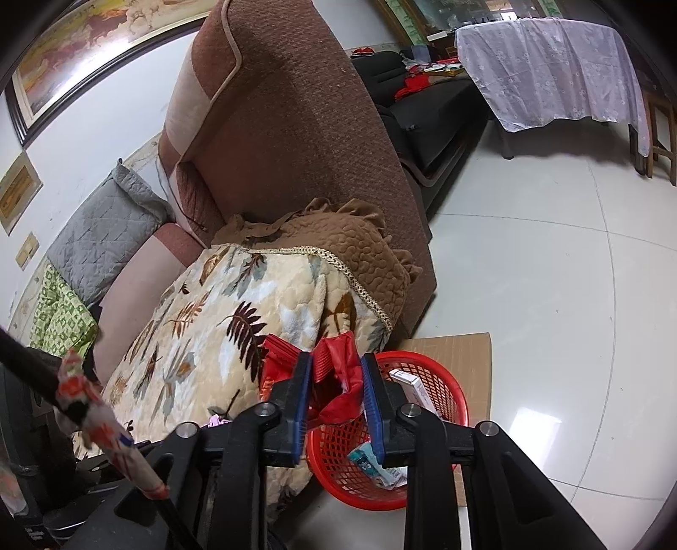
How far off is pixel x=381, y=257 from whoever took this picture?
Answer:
Depth: 0.424 m.
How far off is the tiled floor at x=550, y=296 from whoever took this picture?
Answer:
Depth: 0.531 m.
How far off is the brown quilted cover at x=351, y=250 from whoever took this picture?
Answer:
Depth: 0.403 m.
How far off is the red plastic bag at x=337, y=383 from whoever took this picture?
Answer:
Depth: 0.106 m.
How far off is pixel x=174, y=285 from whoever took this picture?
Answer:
Depth: 0.815 m.
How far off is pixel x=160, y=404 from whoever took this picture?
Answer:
Depth: 0.349 m.
